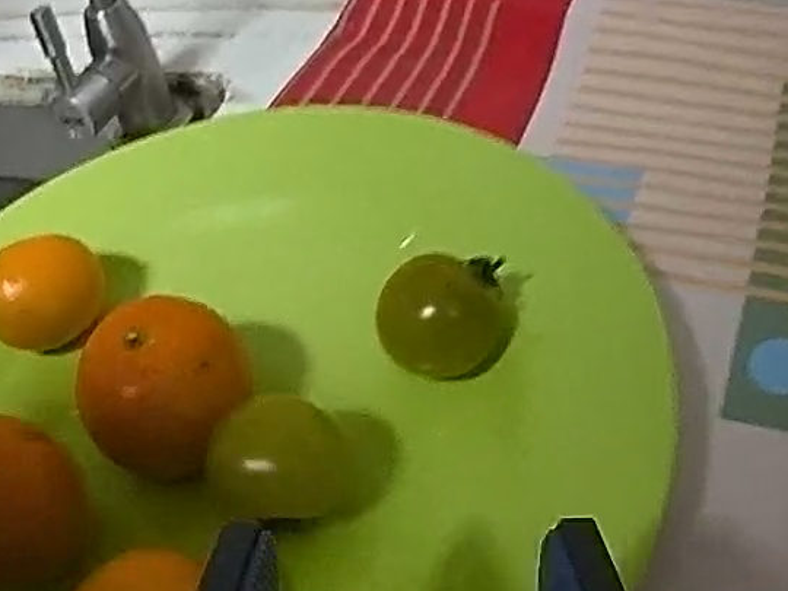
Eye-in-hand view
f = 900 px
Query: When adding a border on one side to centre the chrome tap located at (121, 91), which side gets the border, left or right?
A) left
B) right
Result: A
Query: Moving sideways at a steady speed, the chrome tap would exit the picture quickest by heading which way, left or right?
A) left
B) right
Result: A
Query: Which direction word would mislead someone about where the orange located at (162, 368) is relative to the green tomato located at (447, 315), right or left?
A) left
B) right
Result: B
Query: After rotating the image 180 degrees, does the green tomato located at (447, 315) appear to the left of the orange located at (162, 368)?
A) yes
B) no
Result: A
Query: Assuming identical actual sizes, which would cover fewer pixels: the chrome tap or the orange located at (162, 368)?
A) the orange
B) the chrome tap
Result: B
